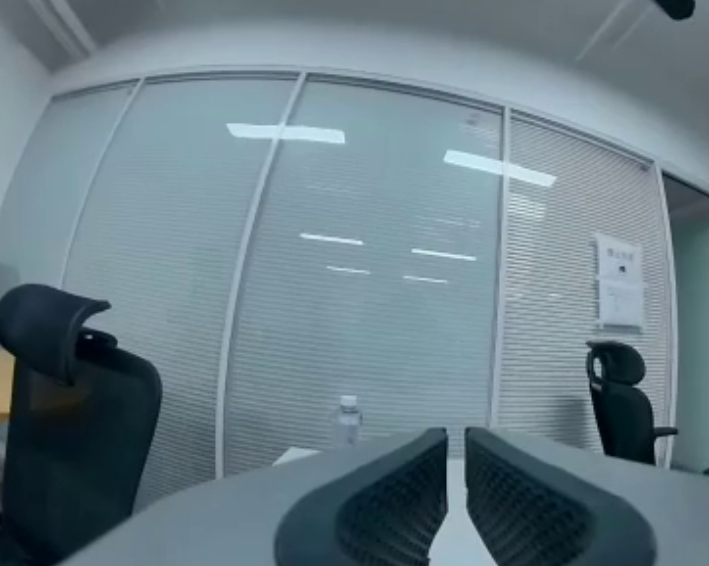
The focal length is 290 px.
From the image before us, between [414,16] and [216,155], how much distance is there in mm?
1447

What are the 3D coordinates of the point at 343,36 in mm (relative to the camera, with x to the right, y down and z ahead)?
(-160, -1437, 1506)

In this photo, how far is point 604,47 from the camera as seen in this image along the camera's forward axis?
128.0 cm

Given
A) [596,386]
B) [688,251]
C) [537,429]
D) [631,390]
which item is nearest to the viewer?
[631,390]

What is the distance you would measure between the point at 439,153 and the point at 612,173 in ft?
3.364

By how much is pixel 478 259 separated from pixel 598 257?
641mm

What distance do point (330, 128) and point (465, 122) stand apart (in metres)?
0.663

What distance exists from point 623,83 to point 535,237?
1608 millimetres

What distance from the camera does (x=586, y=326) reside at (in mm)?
1051

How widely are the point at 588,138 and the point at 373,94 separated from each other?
123.3 centimetres

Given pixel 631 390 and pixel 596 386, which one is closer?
pixel 631 390

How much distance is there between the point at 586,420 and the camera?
0.969 meters

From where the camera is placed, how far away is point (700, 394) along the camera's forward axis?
1.048 metres

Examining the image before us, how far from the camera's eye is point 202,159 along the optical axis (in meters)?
1.397

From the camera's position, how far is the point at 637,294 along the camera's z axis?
1.029 m

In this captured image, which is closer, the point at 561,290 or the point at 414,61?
the point at 561,290

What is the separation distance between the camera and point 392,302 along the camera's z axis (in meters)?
1.174

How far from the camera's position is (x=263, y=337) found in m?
1.207

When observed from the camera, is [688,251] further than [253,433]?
Yes

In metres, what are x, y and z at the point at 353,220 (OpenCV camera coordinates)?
(-0.009, -0.262, 1.257)

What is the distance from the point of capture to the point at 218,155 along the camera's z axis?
4.571 feet

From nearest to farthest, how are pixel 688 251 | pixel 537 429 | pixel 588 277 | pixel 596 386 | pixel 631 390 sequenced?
pixel 631 390
pixel 596 386
pixel 537 429
pixel 588 277
pixel 688 251

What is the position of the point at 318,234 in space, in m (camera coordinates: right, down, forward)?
(-0.153, -0.201, 1.263)
